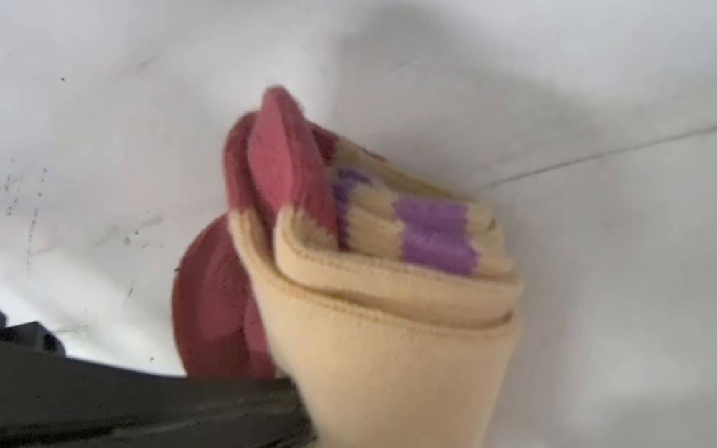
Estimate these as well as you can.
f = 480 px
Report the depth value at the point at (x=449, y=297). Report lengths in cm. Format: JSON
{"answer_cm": 7.9}

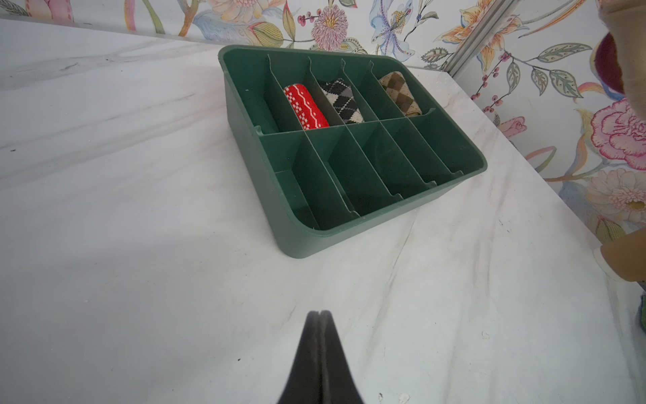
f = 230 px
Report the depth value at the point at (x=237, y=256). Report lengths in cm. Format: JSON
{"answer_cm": 22.8}

